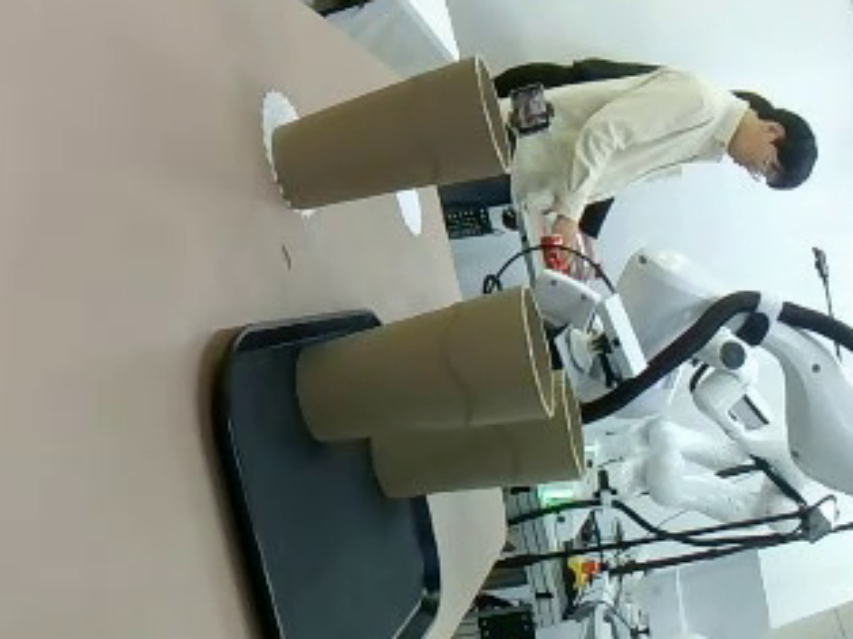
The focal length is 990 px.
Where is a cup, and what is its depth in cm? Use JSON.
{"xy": [427, 131], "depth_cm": 63.6}
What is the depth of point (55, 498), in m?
0.38
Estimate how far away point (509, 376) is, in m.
0.59
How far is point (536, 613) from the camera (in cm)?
242.3
